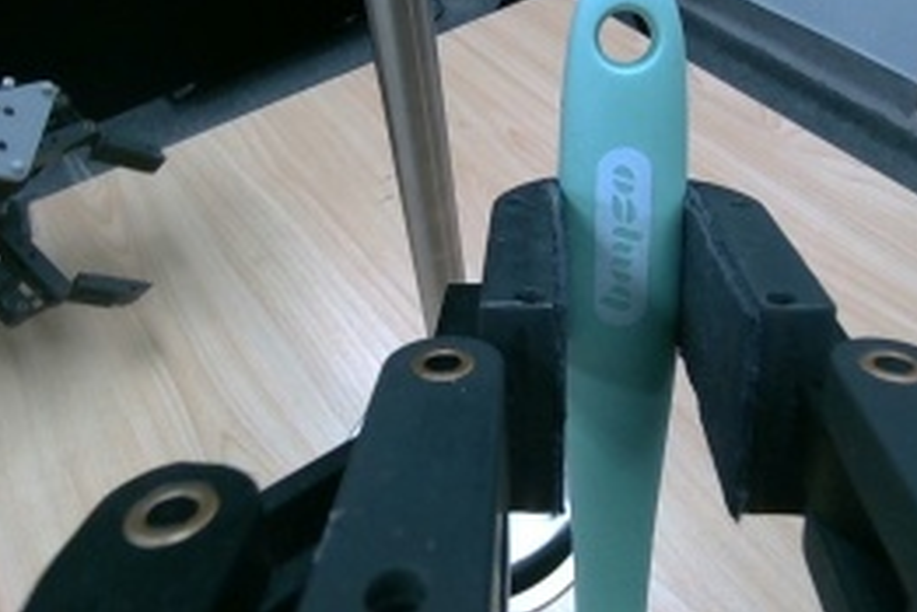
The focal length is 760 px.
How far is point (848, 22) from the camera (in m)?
1.609
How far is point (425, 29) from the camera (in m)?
0.210
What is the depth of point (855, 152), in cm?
151.6
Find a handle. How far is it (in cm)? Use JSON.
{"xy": [621, 267], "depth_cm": 10.4}
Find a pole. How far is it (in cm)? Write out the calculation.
Position in the image: (393, 40)
Opposite edges: (375, 55), (434, 46)
Apparent size = √((434 − 375)² + (55 − 46)²) = 60 px
Physical size ≈ 1.6 cm
Distance from the camera = focal length × physical size ÷ apparent size = 760 × 1.6 ÷ 60 = 20.3 cm
